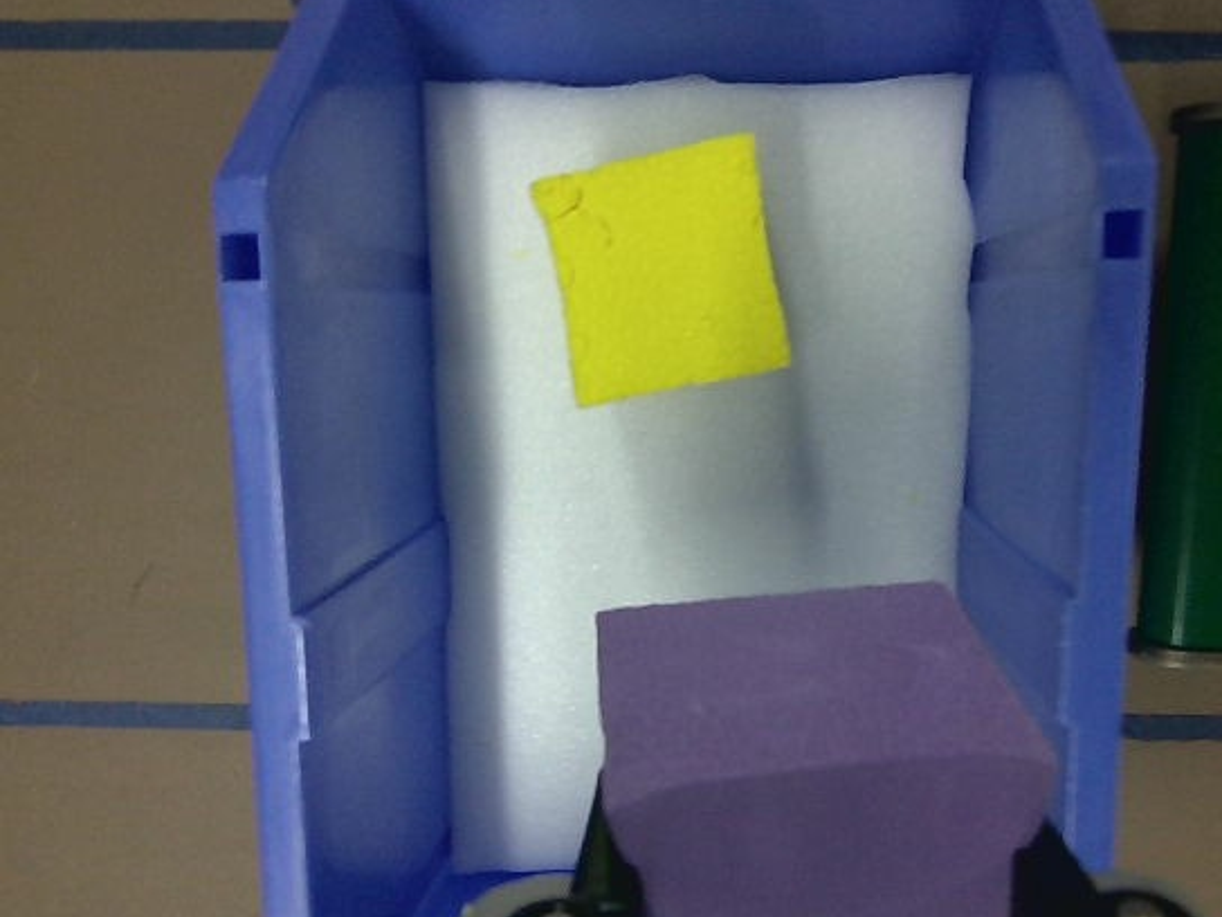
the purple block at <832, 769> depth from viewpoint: 0.13 m.
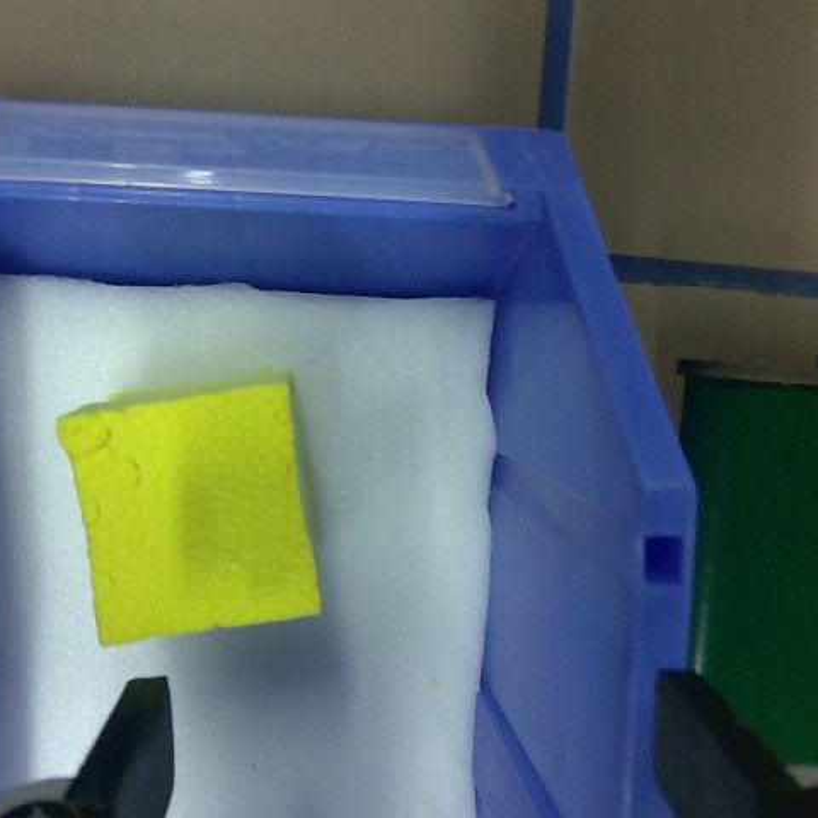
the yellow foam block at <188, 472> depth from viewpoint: 0.20 m.
